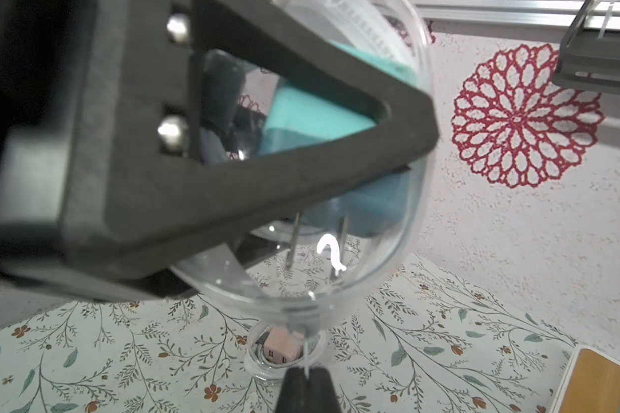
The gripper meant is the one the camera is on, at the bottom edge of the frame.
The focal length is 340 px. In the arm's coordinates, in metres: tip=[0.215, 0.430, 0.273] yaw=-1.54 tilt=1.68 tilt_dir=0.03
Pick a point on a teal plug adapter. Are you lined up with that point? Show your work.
Teal plug adapter: pixel (314, 126)
Where the gripper would land if it went straight down: (309, 389)
Error right in the image ≈ -0.003 m
Error up in the image ≈ 0.009 m
Image right, in the arm's axes = (cos(yaw), sin(yaw)) = (cos(-1.54), sin(-1.54)) = (0.031, -1.000)
Image up, in the arm's axes = (-sin(yaw), cos(yaw)) = (1.000, 0.031)
Move = error right · image right + error up · image up = -0.003 · (0.031, -1.000) + 0.009 · (1.000, 0.031) = (0.009, 0.003) m
Target = tip + move = (0.215, 0.430) + (0.009, 0.003) = (0.224, 0.433) m
Distance to move = √(0.009² + 0.003²) = 0.009 m
Lined up (within 0.02 m)? 0.009 < 0.02, so yes
